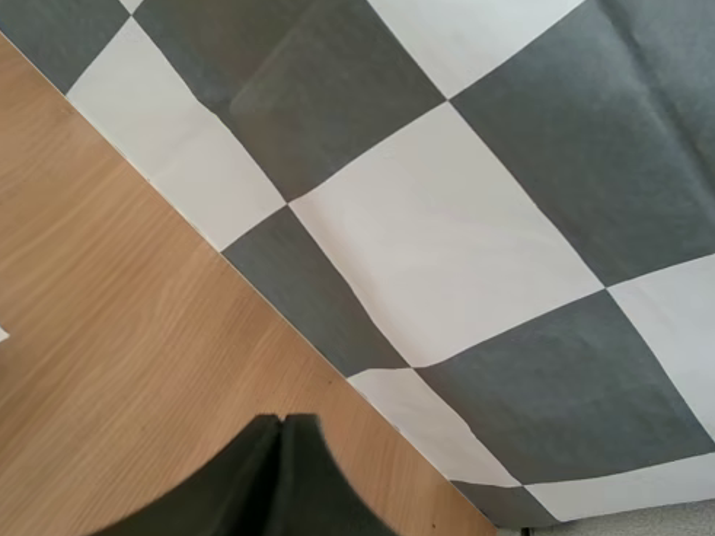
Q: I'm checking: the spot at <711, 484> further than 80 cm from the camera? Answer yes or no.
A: No
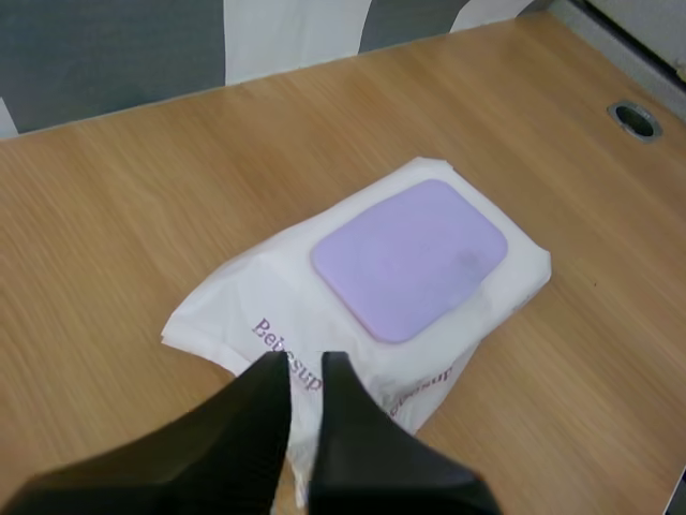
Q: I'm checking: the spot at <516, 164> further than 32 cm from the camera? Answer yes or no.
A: Yes
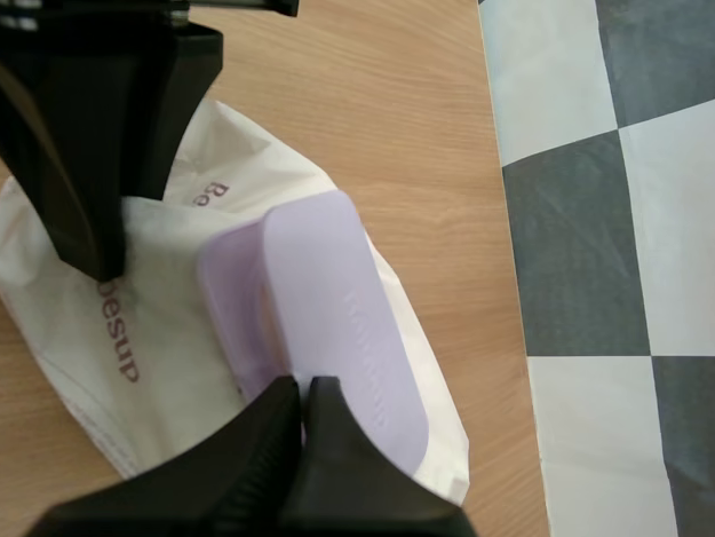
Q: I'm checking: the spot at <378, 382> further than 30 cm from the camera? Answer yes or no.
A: No
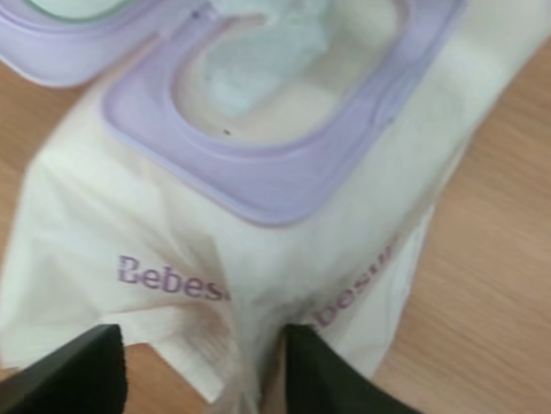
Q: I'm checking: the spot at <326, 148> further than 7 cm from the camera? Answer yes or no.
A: Yes
